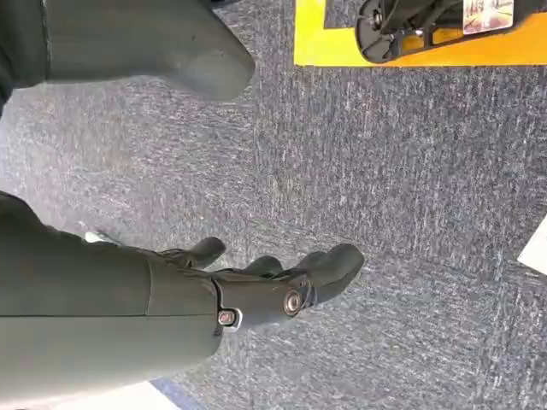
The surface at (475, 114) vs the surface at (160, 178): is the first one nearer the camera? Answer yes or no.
Yes
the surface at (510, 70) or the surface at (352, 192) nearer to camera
The surface at (510, 70)
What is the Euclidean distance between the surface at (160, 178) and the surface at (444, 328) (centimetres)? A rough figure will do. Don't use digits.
Seventy-six centimetres
